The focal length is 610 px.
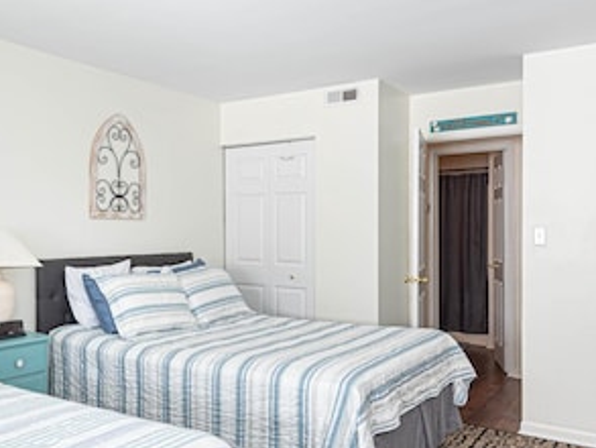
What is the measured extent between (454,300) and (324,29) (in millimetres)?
4721

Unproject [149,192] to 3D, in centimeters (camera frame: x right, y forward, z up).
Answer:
(-109, 437, 23)

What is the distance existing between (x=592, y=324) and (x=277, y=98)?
2.61 m

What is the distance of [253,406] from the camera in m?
2.67

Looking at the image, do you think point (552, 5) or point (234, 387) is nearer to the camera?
point (234, 387)

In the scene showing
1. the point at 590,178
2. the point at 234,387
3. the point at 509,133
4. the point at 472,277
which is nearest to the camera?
the point at 234,387

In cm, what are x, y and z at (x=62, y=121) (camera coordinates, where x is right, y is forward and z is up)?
(-147, 363, 65)

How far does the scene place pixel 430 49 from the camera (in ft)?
12.9

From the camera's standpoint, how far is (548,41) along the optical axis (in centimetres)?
391

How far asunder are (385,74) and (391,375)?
2345mm

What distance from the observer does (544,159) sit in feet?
13.6

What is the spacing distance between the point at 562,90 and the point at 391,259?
1.57 m

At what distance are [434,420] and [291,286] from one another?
1.83 meters

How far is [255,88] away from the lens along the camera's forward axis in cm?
471

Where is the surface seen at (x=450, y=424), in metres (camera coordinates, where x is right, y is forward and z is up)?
(0.79, 3.61, -1.10)

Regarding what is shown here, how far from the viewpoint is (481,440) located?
158 inches

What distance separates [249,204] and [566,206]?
2.23 m

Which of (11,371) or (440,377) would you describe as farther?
(440,377)

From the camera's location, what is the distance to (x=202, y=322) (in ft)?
12.2

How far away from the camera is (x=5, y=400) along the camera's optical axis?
1865 mm

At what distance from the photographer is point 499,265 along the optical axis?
6.40m

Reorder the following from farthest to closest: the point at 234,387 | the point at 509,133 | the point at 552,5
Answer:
the point at 509,133 > the point at 552,5 > the point at 234,387

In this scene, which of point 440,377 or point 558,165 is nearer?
point 440,377
